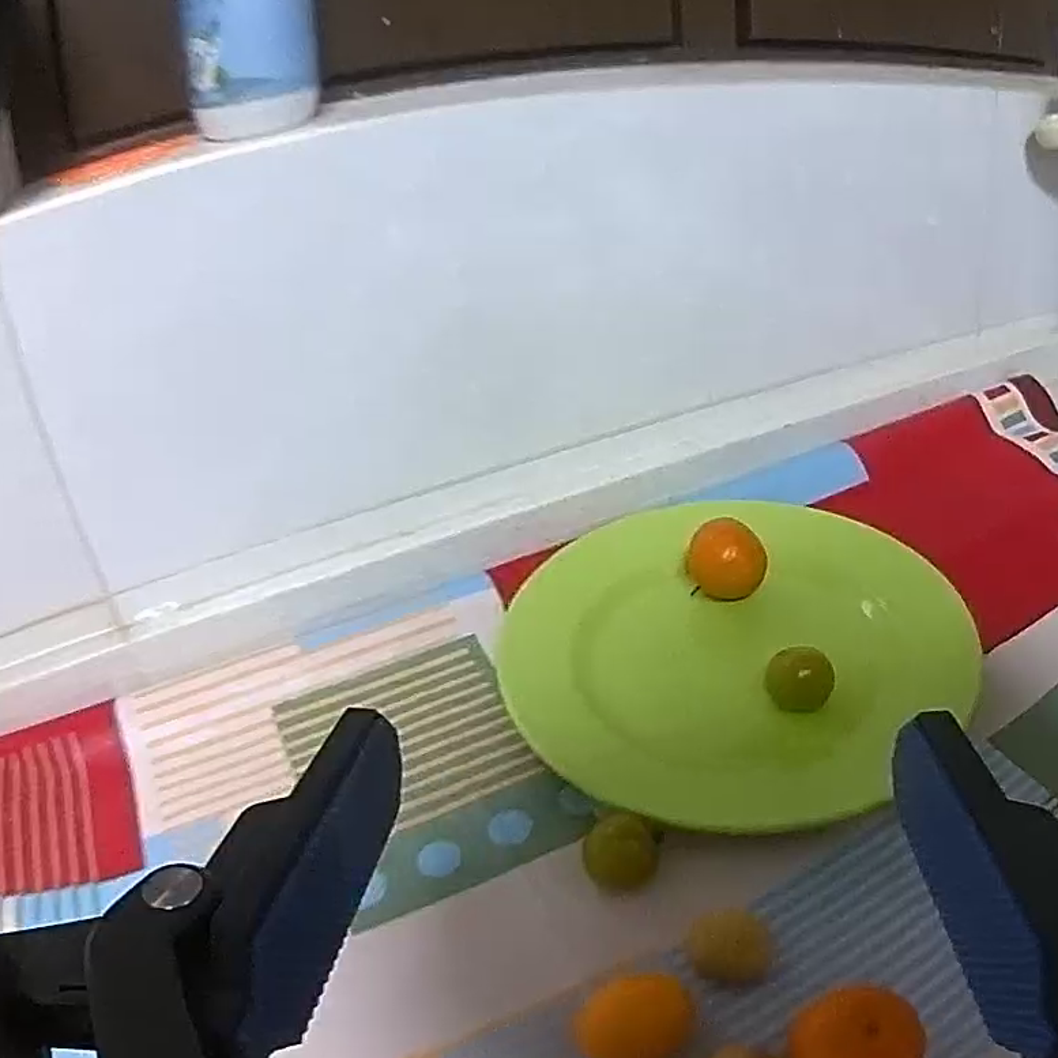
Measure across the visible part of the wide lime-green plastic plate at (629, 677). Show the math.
True size ≈ 21.5 cm
Edge pixels: (499, 667), (981, 667)
Size in pixels = 981 - 499 = 482 px
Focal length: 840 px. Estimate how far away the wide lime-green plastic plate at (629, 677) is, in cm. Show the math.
Depth = focal length · true size / size in pixels = 840 · 21.5 / 482 = 37.5 cm
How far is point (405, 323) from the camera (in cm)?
36.6
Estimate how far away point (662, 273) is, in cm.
42.5
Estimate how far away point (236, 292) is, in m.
0.318
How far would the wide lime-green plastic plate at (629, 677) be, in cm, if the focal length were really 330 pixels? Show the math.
Depth = focal length · true size / size in pixels = 330 · 21.5 / 482 = 14.7 cm
